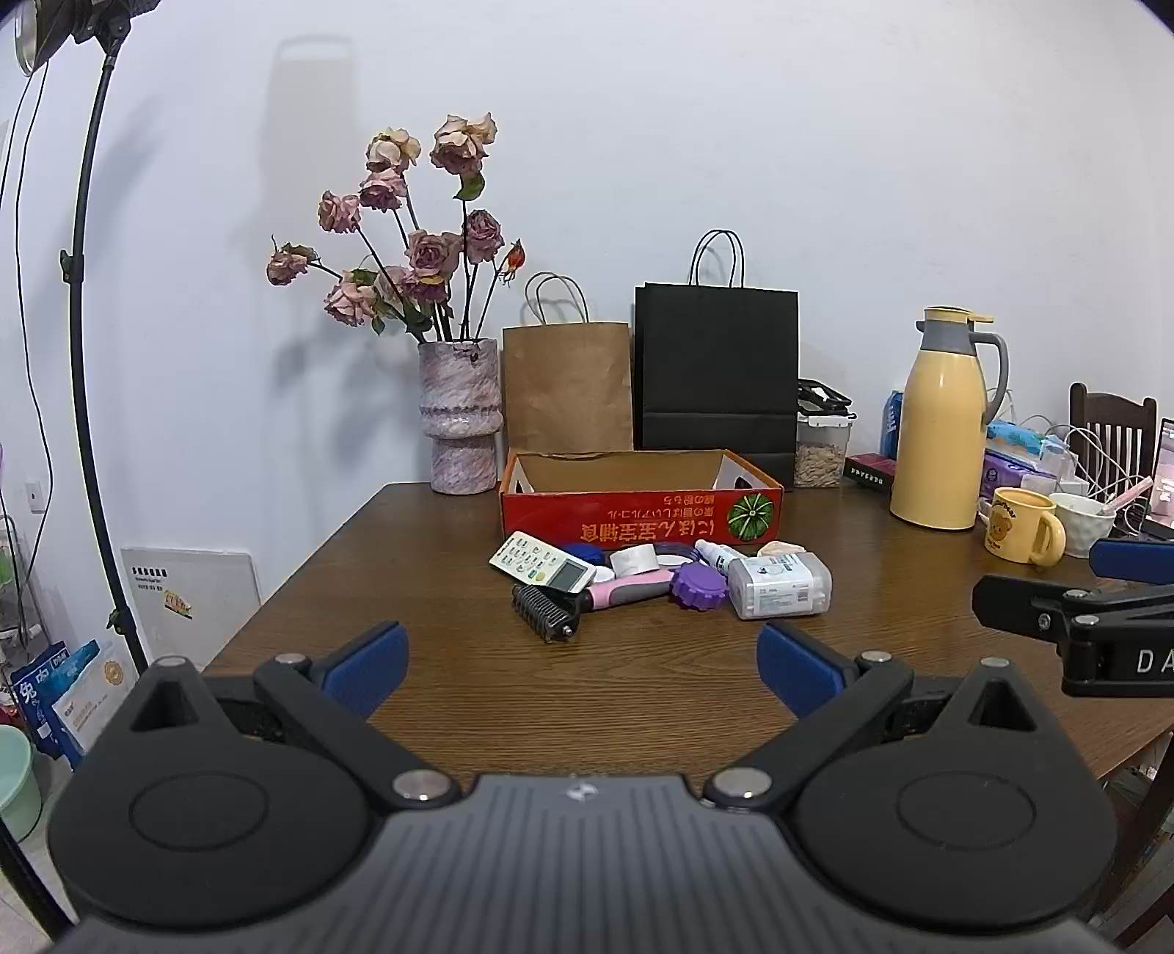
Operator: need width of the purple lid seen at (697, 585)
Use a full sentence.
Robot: The real width of the purple lid seen at (697, 585) is roughly 5.2 cm.
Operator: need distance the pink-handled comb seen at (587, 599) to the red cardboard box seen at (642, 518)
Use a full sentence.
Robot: Taking depth into account, the pink-handled comb seen at (587, 599) and the red cardboard box seen at (642, 518) are 16.5 cm apart.
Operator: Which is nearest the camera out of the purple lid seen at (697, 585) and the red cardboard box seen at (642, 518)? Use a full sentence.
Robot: Of the purple lid seen at (697, 585) and the red cardboard box seen at (642, 518), the camera is closer to the purple lid.
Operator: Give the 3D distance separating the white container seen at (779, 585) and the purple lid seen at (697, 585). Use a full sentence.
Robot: The purple lid seen at (697, 585) lies at a distance from the white container seen at (779, 585) of about 7.5 cm.
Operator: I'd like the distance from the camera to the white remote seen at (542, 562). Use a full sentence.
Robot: Seen from the camera, the white remote seen at (542, 562) lies at a depth of 54.2 cm.
